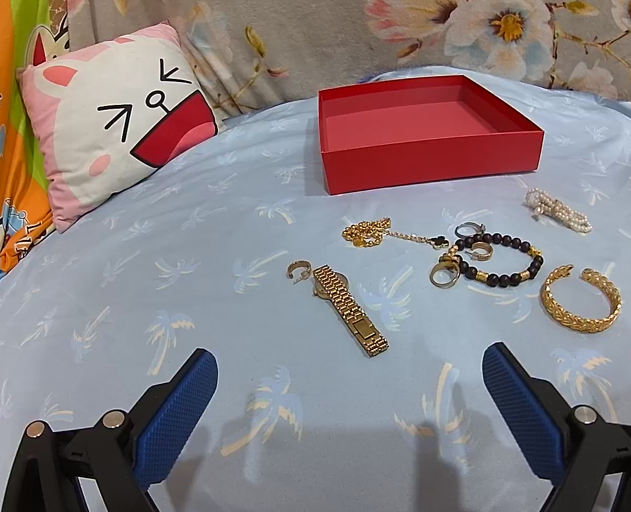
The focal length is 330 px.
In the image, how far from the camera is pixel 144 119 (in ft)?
1.501

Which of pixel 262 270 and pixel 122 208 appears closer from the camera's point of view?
pixel 262 270

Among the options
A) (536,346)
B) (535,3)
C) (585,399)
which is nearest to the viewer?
(585,399)

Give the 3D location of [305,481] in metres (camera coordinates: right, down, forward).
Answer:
(-0.007, 0.101, 0.122)

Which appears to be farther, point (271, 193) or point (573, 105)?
point (573, 105)

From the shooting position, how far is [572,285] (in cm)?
17.2

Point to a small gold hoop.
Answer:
(297, 271)

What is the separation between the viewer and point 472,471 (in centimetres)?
10.8

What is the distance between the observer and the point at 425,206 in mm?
281

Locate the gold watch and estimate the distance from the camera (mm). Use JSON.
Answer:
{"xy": [350, 309], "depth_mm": 195}

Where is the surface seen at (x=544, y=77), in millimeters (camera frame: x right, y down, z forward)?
(442, -356, 455)

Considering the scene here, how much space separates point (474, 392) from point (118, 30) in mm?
889

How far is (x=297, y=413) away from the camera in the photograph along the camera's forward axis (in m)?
0.151

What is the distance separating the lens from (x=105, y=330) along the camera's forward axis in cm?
22.0

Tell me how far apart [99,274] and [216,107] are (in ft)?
1.679

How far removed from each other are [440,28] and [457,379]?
1.895 feet

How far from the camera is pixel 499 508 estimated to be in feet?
0.297

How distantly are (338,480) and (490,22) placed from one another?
0.660 meters

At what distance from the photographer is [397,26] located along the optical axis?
46.7 cm
